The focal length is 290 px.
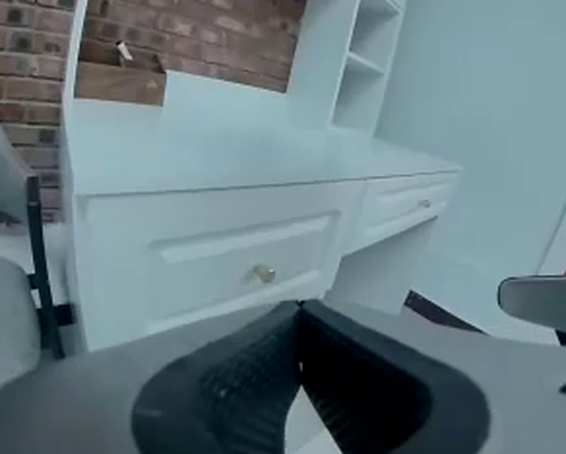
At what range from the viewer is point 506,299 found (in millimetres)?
178

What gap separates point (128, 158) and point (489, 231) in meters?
1.294

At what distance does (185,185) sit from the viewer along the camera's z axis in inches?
9.88

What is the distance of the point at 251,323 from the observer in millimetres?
98

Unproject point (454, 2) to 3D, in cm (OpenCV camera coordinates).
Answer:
(75.1, -92.8, 90.2)

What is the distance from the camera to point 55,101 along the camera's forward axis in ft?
1.981

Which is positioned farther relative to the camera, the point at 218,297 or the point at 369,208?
the point at 369,208

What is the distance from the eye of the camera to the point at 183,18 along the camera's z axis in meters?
0.688

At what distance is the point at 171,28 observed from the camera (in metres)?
0.683

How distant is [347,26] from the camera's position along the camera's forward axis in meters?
0.736

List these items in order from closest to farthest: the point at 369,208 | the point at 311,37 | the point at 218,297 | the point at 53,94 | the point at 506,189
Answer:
the point at 218,297, the point at 369,208, the point at 53,94, the point at 311,37, the point at 506,189

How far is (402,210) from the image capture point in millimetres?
631

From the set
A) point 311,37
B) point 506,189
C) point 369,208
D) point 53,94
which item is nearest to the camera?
point 369,208

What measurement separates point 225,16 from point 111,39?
0.364 m

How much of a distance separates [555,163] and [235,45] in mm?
1255

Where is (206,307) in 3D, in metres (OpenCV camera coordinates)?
(-0.092, 0.099, 0.355)

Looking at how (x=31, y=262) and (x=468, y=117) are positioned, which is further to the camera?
(x=468, y=117)

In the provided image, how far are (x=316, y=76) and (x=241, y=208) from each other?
2.422 feet

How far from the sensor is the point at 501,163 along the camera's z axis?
0.980m

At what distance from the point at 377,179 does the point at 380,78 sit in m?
0.712

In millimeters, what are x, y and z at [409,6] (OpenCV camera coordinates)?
(596, -992, 1032)

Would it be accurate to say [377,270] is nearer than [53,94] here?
No

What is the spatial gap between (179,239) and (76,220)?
0.096 m
